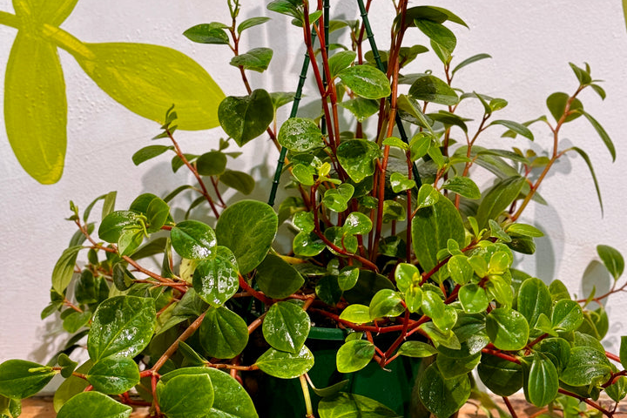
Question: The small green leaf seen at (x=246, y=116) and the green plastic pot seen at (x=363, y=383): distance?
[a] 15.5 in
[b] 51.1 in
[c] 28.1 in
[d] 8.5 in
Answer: d

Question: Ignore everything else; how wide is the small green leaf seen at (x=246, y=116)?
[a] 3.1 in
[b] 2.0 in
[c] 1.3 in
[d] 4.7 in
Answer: c

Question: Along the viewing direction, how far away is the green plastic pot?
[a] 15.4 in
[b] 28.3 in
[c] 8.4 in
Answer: b

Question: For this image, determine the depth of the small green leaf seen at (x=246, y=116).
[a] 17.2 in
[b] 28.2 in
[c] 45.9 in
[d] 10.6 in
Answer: b

